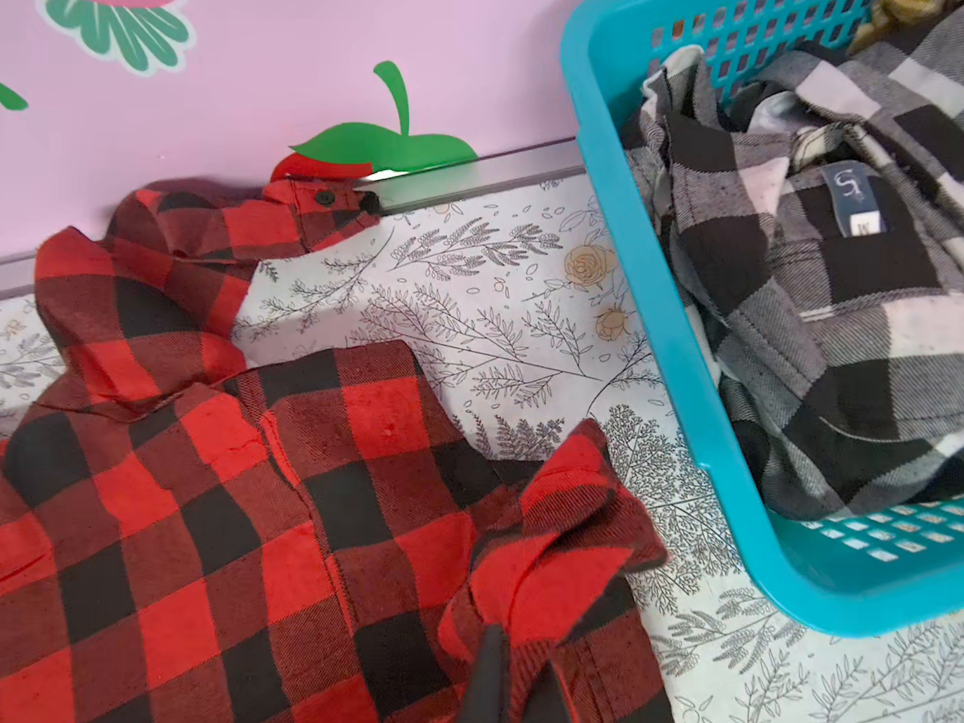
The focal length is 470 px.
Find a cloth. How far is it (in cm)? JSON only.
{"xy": [884, 341], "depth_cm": 17.3}
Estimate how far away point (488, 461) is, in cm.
27.8
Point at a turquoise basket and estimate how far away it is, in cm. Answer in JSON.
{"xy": [865, 587], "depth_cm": 16.0}
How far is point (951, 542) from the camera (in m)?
0.169
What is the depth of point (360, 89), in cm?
28.0
